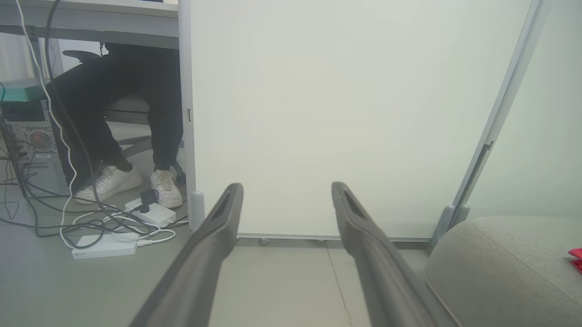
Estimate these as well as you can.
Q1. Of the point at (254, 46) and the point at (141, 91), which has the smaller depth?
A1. The point at (254, 46).

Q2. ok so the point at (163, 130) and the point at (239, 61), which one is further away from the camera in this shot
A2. The point at (163, 130).

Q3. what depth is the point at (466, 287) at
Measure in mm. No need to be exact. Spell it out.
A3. Five hundred twenty-three millimetres.

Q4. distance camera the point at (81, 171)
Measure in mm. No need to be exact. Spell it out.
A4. Nine hundred ninety-eight millimetres.

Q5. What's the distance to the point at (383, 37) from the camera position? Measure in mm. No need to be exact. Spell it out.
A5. Six hundred three millimetres.

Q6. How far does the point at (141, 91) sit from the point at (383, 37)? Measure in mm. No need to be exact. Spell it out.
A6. One thousand twenty-nine millimetres.

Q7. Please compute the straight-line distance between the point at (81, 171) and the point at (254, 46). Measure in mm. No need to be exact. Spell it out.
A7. One thousand thirty-one millimetres.

